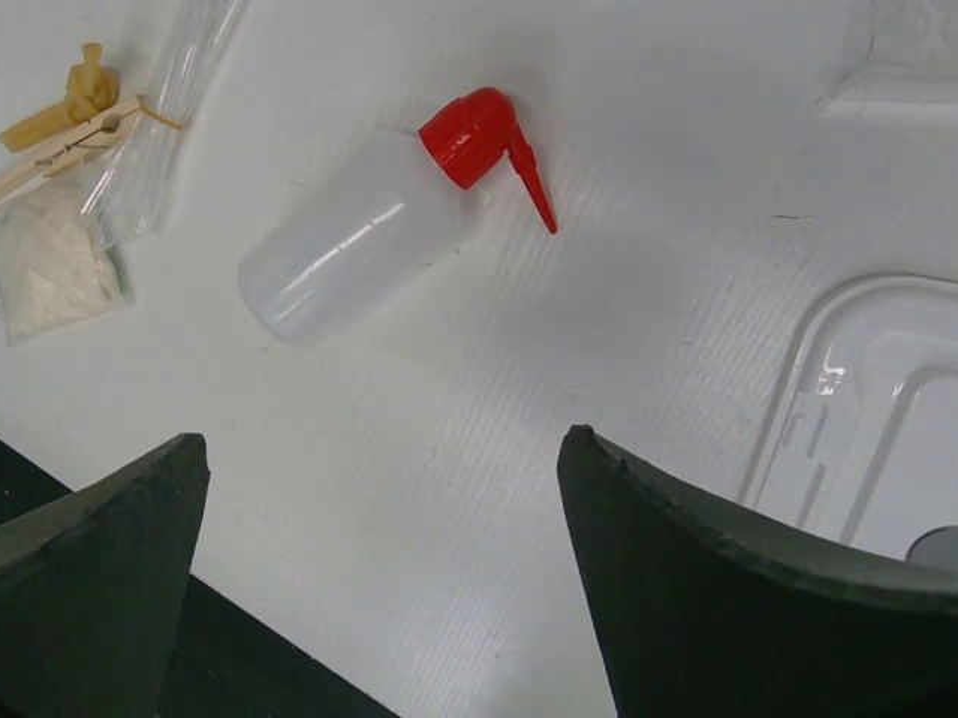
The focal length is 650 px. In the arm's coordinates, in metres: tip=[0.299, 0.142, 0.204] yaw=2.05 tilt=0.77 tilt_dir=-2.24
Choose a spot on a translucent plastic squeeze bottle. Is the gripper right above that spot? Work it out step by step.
Translucent plastic squeeze bottle: pixel (358, 238)
Going straight down, the gripper lands at: (529, 332)
Offset right in the image: about -0.067 m
Offset up in the image: about 0.046 m
Image right, in the arm's axes = (cos(yaw), sin(yaw)) = (cos(2.05), sin(2.05)) = (-0.461, 0.887)
Image up, in the arm's axes = (-sin(yaw), cos(yaw)) = (-0.887, -0.461)
Move = offset right * image right + offset up * image up = -0.067 * (-0.461, 0.887) + 0.046 * (-0.887, -0.461) = (-0.010, -0.081) m
Target = tip + move = (0.299, 0.142) + (-0.010, -0.081) = (0.289, 0.061) m
Length of the move = sqrt((-0.010)^2 + (-0.081)^2) = 0.082 m
Lined up (within 0.02 m)? 0.082 >= 0.02, so no
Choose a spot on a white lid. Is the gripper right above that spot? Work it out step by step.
White lid: pixel (888, 462)
Going straight down, the gripper lands at: (529, 332)
Offset right in the image: about 0.151 m
Offset up in the image: about -0.046 m
Image right, in the arm's axes = (cos(yaw), sin(yaw)) = (cos(2.05), sin(2.05)) = (-0.461, 0.887)
Image up, in the arm's axes = (-sin(yaw), cos(yaw)) = (-0.887, -0.461)
Move = offset right * image right + offset up * image up = 0.151 * (-0.461, 0.887) + (-0.046) * (-0.887, -0.461) = (-0.029, 0.155) m
Target = tip + move = (0.299, 0.142) + (-0.029, 0.155) = (0.270, 0.297) m
Length of the move = sqrt((-0.029)^2 + 0.155^2) = 0.158 m
Lined up (within 0.02 m)? 0.158 >= 0.02, so no
